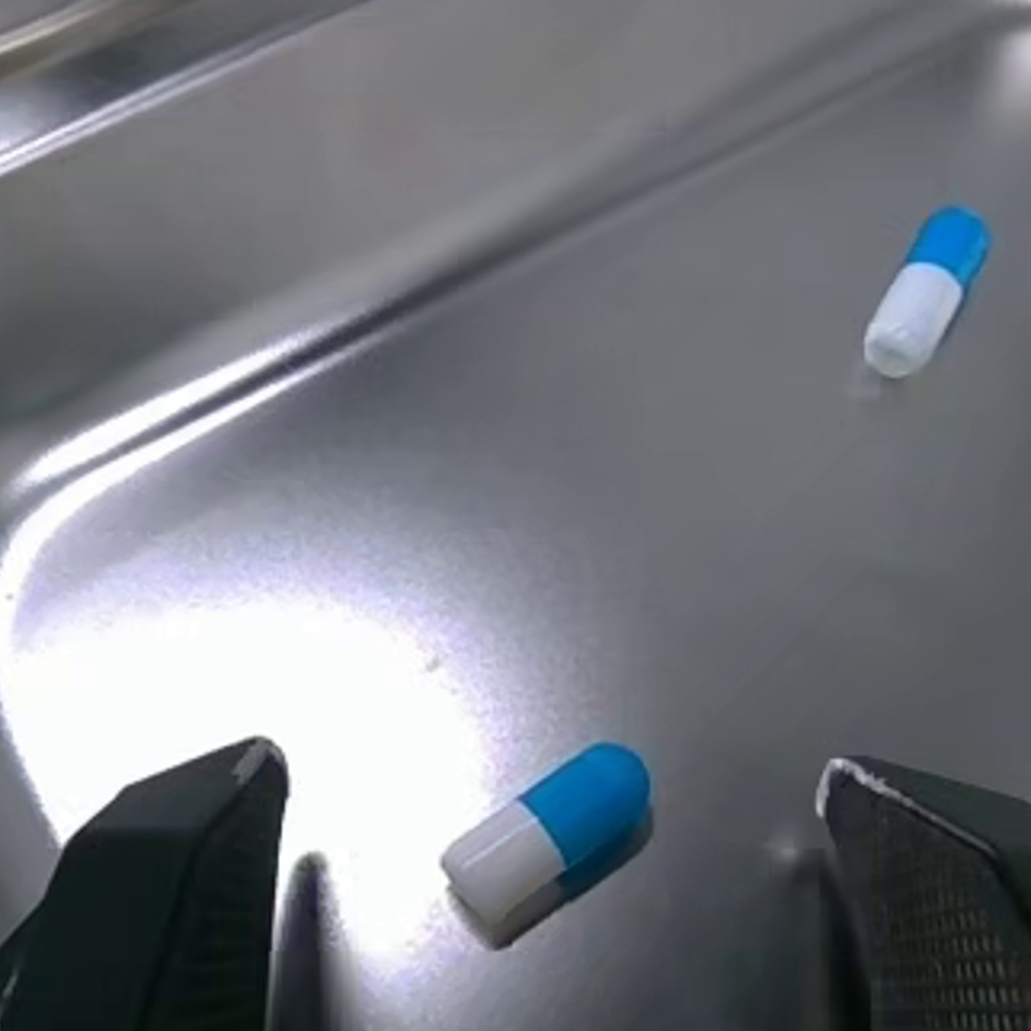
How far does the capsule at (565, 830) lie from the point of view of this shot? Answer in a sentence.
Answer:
The range from the camera to the capsule at (565, 830) is 0.109 m.
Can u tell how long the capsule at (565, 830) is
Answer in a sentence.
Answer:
In the real world, the longest dimension of the capsule at (565, 830) is about 0.020 m.
